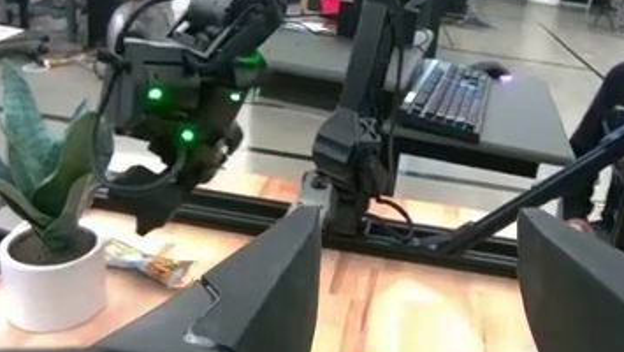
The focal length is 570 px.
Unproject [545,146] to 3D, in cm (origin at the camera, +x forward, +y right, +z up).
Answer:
(100.4, 42.8, 5.2)

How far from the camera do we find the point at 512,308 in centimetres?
67.8

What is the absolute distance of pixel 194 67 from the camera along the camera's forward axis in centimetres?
49.7

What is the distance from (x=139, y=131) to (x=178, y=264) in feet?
0.692

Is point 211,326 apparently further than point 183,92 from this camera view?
No

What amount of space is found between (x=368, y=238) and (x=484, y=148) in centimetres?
35.1

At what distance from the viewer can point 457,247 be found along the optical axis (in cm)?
74.5

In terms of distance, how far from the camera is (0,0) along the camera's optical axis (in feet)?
14.370

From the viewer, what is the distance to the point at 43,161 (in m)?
0.564

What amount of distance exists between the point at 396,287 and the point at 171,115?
1.148ft

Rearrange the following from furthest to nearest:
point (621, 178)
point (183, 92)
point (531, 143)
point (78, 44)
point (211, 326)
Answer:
1. point (78, 44)
2. point (531, 143)
3. point (621, 178)
4. point (183, 92)
5. point (211, 326)

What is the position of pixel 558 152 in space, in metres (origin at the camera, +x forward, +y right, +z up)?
(0.982, 0.441, 0.042)

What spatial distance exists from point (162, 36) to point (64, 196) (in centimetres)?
17.2

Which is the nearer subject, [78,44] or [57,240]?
[57,240]

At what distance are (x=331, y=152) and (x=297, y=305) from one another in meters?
0.626

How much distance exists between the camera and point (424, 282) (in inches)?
28.14

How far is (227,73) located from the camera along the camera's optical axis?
517mm

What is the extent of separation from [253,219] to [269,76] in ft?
1.173

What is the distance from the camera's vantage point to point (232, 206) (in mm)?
836

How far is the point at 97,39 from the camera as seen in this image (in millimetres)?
4296

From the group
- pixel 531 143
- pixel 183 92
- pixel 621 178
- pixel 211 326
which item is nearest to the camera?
pixel 211 326

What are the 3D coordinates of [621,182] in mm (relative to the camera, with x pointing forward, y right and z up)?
(686, 391, -9)

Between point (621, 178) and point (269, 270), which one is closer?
point (269, 270)
